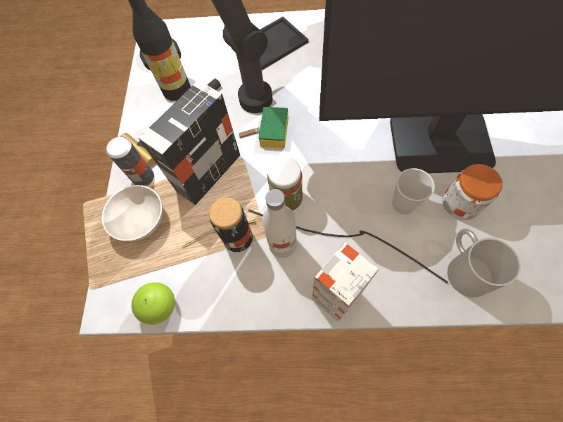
| which nearer the monitor near (440, 71) or the bowl near (132, 213) | The monitor. |
| which nearer the surface at (416, 122) or the surface at (409, 86) | The surface at (409, 86). |
| which nearer the can near (129, 161) or the surface at (319, 25) | The can near (129, 161). |
| the surface at (117, 236) depth value | 31 inches. |
